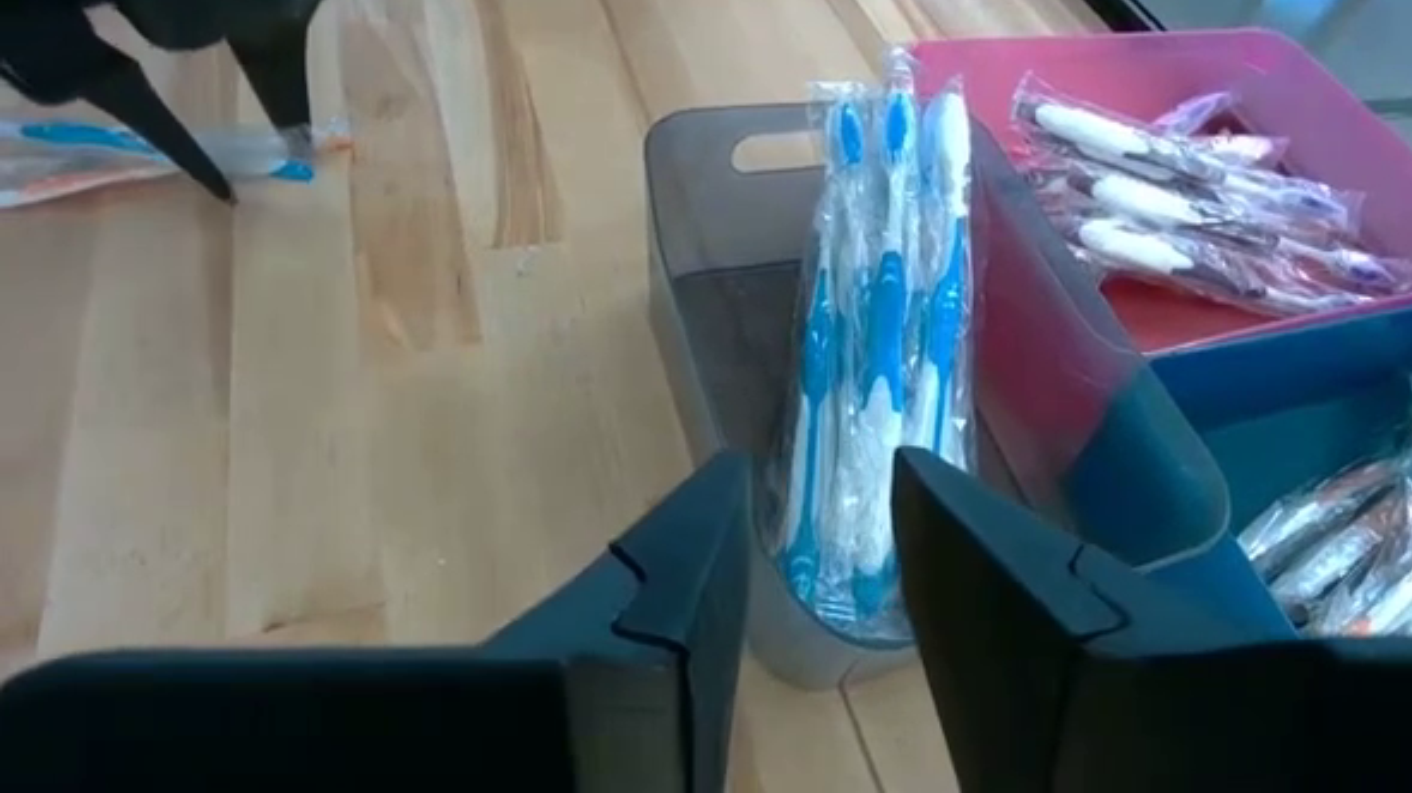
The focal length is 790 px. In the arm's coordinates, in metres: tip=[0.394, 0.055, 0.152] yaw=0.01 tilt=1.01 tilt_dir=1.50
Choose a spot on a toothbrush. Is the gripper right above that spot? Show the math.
Toothbrush: pixel (811, 473)
Going straight down, the gripper lands at: (735, 737)
Error right in the picture ≈ 0.019 m
Error up in the picture ≈ 0.071 m
Picture right, in the arm's axes = (cos(yaw), sin(yaw)) = (cos(0.01), sin(0.01)) = (1.000, 0.010)
Picture up, in the arm's axes = (-sin(yaw), cos(yaw)) = (-0.010, 1.000)
Move = error right × picture right + error up × picture up = 0.019 × (1.000, 0.010) + 0.071 × (-0.010, 1.000) = (0.018, 0.071) m
Target = tip + move = (0.394, 0.055) + (0.018, 0.071) = (0.412, 0.126) m
Distance to move = √(0.018² + 0.071²) = 0.073 m
Lined up (within 0.02 m)? 0.073 ≥ 0.02, so no
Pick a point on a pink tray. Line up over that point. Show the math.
Pink tray: pixel (1132, 73)
Going straight down, the gripper lands at: (735, 737)
Error right in the picture ≈ 0.204 m
Error up in the picture ≈ 0.325 m
Picture right, in the arm's axes = (cos(yaw), sin(yaw)) = (cos(0.01), sin(0.01)) = (1.000, 0.010)
Picture up, in the arm's axes = (-sin(yaw), cos(yaw)) = (-0.010, 1.000)
Move = error right × picture right + error up × picture up = 0.204 × (1.000, 0.010) + 0.325 × (-0.010, 1.000) = (0.201, 0.327) m
Target = tip + move = (0.394, 0.055) + (0.201, 0.327) = (0.595, 0.382) m
Distance to move = √(0.201² + 0.327²) = 0.384 m
Lined up before moving (within 0.02 m)? 0.384 ≥ 0.02, so no
